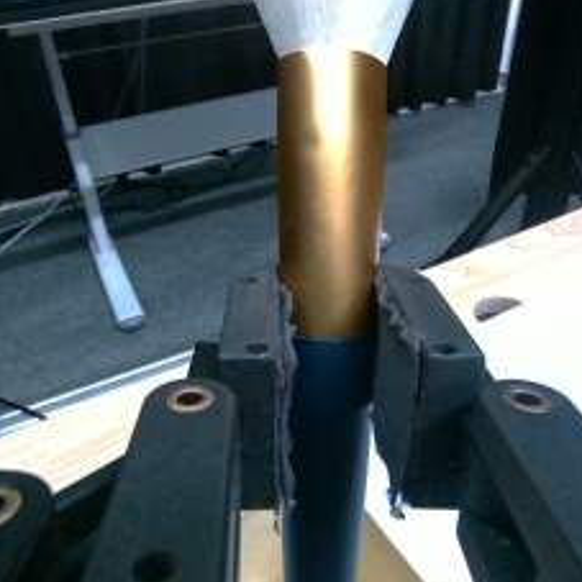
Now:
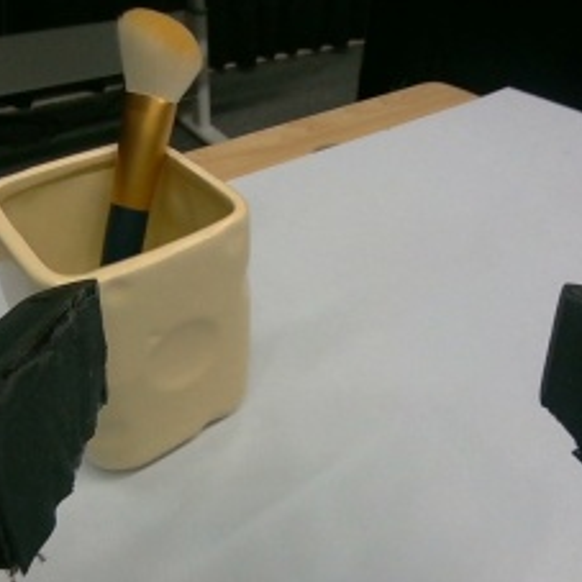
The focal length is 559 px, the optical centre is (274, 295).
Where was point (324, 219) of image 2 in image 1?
hidden
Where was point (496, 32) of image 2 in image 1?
out of view
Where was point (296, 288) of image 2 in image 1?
hidden
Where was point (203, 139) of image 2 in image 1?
hidden
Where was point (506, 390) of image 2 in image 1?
out of view
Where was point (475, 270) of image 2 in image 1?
out of view
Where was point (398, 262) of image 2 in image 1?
out of view
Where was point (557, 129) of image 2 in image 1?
out of view
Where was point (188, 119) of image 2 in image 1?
hidden
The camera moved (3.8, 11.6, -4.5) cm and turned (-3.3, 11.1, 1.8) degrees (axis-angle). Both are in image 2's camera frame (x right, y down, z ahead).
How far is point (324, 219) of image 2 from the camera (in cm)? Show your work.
Same point in image 1: hidden, so can't triangulate
Depth by eye: about 40.8 cm
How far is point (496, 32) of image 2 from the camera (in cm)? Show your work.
Same point in image 1: out of view, so can't triangulate
Depth by eye: about 120.4 cm
